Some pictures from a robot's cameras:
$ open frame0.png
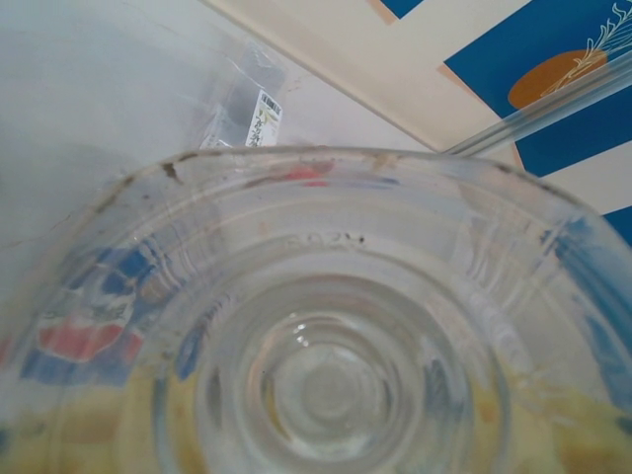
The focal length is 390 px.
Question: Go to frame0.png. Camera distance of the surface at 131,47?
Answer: ~14.1 in

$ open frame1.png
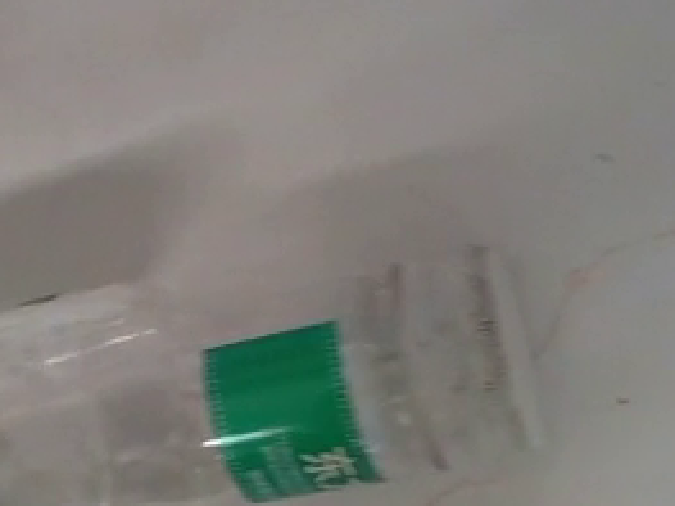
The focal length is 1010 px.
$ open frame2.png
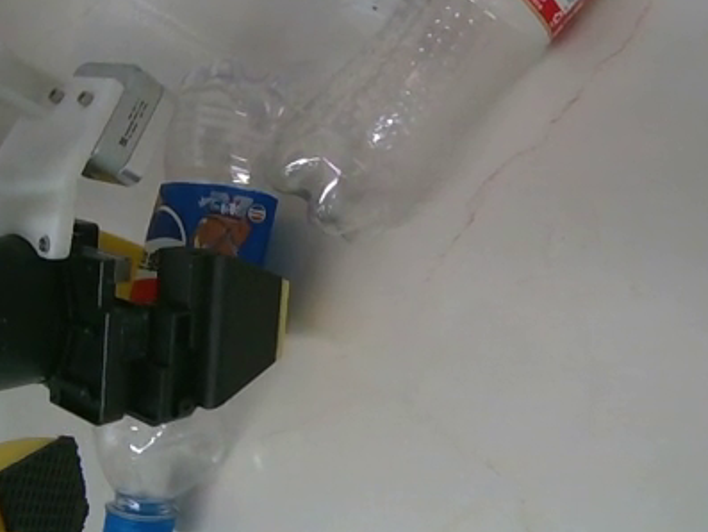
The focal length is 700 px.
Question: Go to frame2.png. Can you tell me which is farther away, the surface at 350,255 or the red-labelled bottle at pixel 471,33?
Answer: The surface at 350,255

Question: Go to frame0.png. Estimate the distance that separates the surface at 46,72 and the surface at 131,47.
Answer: ~3.5 in

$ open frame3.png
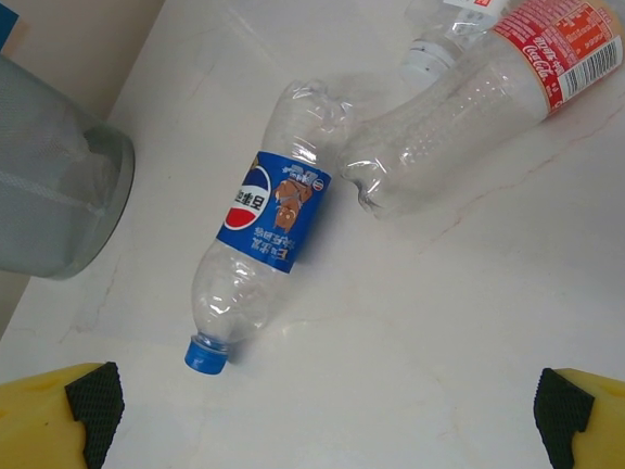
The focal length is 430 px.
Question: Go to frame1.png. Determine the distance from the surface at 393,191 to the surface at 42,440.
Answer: ~3.7 in

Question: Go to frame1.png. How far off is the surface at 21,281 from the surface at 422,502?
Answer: ~4.6 in

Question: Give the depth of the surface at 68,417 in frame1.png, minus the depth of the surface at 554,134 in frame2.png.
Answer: -3.0 in

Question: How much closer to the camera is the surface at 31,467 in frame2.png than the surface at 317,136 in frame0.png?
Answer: 17.1 in

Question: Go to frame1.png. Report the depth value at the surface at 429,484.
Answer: ~8.9 in

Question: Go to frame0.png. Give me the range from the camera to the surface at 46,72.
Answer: ~11.6 in

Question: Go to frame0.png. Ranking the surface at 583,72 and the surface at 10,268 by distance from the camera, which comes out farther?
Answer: The surface at 583,72

